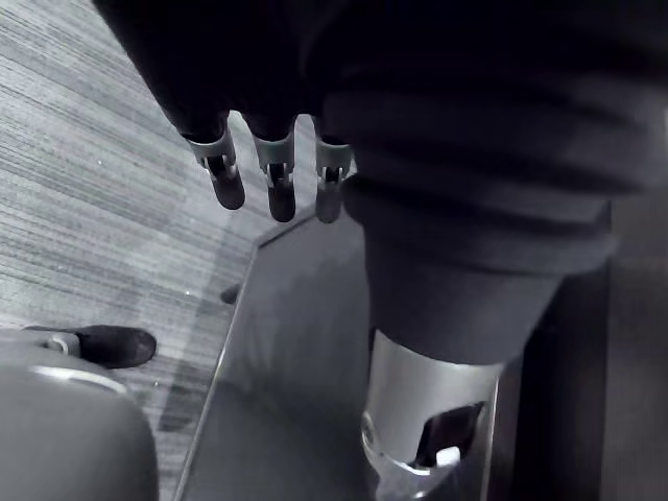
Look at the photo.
I'd like the distance from the camera to the surface at 235,261. Use cm. Format: JSON
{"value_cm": 63.5}
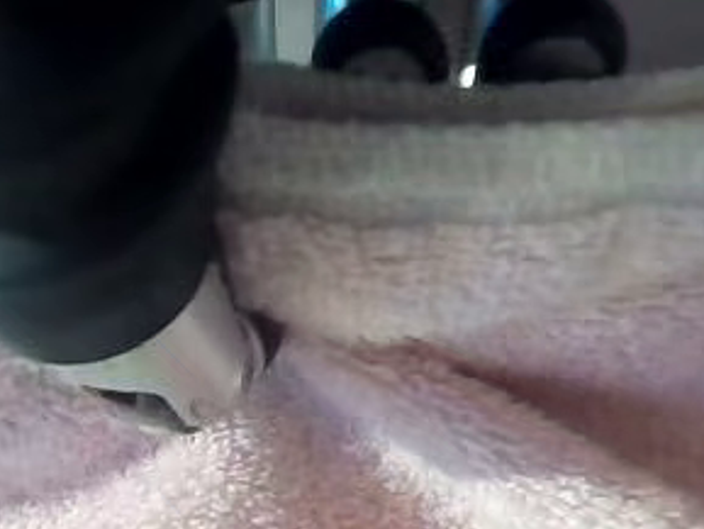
I'd like the distance from the camera to the surface at 8,330. Use cm. Format: JSON
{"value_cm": 7.9}
